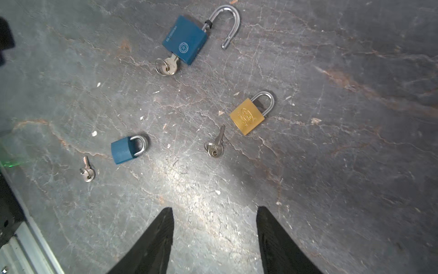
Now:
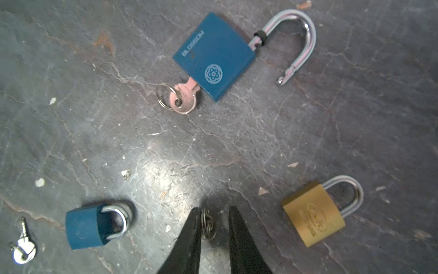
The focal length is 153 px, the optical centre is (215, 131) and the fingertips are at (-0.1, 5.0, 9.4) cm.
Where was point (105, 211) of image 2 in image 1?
[132, 139]
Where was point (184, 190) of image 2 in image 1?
[176, 121]
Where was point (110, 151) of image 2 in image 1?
[133, 107]
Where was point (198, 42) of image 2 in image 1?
[174, 32]
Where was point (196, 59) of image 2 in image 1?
[174, 42]
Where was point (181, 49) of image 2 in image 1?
[166, 38]
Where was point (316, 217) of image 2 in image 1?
[246, 115]
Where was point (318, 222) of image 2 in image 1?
[247, 118]
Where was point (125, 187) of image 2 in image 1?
[142, 126]
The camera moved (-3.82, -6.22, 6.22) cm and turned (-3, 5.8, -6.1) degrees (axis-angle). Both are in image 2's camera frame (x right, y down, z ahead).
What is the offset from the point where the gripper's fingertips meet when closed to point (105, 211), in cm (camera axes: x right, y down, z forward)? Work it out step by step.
In image 1: (132, 139)
Lens distortion: small
With the camera's turn undone = (132, 139) rotated by (3, -5.8, 6.1) degrees = (111, 121)
Parallax in y = 121 - 211 = -90 px
Pixels from centre = 121 - 131 = -10 px
Depth = (focal length × move down - pixels from centre × move ahead) / parallax = (153 × (-6.22) - (-10) × 6.22) / (-90) = (-951.66 - (-62.2)) / (-90) = -889.46 / (-90) = 9.9 cm
Right of the camera ≈ -7.1 cm
Down from the camera ≈ 4.8 cm
From the fingertips = (right, down, depth) - fingertips = (-7.1, 4.8, 9.9) - (-0.1, 5.0, 9.4) = (-7.0, -0.2, 0.5) cm
Between the fingers? no
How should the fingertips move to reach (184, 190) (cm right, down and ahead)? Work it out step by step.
In image 1: (176, 121)
Lens distortion: small
With the camera's turn undone = (176, 121) rotated by (3, -5.8, 6.1) degrees = (161, 107)
Parallax in y = 107 - 190 = -83 px
Pixels from centre = 107 - 131 = -24 px
Depth = (focal length × move down - pixels from centre × move ahead) / parallax = (153 × (-6.22) - (-24) × 6.22) / (-83) = (-951.66 - (-149.28)) / (-83) = -802.38 / (-83) = 9.7 cm
Right of the camera ≈ -1.9 cm
Down from the camera ≈ 3.5 cm
From the fingertips = (right, down, depth) - fingertips = (-1.9, 3.5, 9.7) - (-0.1, 5.0, 9.4) = (-1.8, -1.5, 0.3) cm
Between the fingers? maybe
